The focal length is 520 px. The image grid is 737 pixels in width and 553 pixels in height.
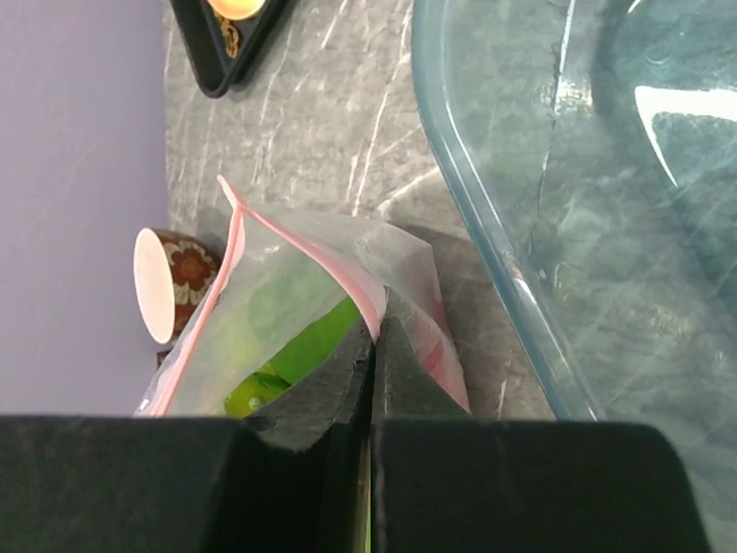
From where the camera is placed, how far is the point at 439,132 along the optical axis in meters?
0.298

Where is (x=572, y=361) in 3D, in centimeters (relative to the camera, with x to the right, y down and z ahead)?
(10.1, 4.2, 25.3)

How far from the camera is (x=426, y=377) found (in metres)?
0.097

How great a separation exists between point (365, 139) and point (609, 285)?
18.7 cm

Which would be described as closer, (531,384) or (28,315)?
(531,384)

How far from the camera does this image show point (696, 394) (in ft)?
0.690

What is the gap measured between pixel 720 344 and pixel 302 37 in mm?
336

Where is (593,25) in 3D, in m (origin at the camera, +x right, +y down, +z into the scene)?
(0.100, -0.111, 0.221)

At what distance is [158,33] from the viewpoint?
1.987ft

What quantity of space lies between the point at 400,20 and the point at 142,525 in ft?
1.070

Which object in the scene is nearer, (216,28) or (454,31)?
(454,31)

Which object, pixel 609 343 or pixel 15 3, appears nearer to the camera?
pixel 609 343

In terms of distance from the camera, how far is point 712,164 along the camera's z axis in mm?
193

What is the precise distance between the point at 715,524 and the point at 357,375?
20.5 cm

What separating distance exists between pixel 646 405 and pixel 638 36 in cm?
16.0

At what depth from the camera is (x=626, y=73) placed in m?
0.213

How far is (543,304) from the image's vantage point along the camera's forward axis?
262 millimetres

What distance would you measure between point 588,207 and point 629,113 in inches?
1.74

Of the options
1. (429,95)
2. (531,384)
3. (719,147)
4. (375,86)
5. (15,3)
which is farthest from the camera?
(15,3)

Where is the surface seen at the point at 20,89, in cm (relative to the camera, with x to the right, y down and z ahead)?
(-35.9, -19.4, 54.7)

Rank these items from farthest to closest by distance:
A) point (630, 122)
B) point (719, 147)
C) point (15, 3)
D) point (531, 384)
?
point (15, 3)
point (531, 384)
point (630, 122)
point (719, 147)

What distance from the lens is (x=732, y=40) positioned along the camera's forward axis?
0.182 m

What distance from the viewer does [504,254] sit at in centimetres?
27.5
